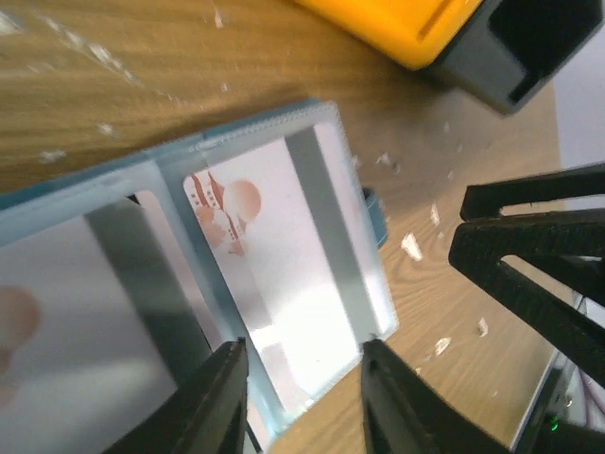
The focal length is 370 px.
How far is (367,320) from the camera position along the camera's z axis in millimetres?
146

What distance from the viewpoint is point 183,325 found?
0.313 feet

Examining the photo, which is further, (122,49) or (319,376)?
(319,376)

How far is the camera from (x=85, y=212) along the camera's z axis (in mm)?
80

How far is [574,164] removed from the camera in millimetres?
509

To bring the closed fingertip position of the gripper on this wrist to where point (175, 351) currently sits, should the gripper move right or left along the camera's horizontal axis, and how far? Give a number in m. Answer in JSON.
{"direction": "left", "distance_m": 0.033}

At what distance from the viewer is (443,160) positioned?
0.236 metres

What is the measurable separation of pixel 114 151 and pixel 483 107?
0.284 meters

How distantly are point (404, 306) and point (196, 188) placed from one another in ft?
0.450

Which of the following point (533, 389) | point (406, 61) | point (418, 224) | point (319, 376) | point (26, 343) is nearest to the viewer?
point (26, 343)

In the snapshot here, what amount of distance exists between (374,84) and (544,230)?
0.113 meters

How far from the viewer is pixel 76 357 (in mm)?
78

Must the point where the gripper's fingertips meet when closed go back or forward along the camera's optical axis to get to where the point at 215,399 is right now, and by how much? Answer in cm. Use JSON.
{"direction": "back", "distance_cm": 2.5}

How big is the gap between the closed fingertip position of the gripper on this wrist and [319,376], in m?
0.040

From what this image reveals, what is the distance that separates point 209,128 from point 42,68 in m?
0.044

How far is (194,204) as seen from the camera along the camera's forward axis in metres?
0.101

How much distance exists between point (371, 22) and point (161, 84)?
7.4cm

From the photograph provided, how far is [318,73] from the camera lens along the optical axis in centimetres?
15.4

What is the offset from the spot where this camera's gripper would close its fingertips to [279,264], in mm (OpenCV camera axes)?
(-8, -23, 24)

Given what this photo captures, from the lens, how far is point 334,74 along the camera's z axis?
0.161m

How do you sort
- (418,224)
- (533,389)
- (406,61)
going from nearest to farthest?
(406,61), (418,224), (533,389)

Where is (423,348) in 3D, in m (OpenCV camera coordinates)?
(0.070, 0.067, 0.212)

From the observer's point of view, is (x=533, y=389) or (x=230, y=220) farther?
(x=533, y=389)

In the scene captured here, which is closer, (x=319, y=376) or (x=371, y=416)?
(x=371, y=416)

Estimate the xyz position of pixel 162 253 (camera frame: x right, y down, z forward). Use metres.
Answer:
(-0.035, 0.006, 0.092)

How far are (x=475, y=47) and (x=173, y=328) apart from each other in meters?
0.172

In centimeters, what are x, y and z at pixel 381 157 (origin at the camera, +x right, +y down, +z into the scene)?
(4.0, -3.7, 18.6)
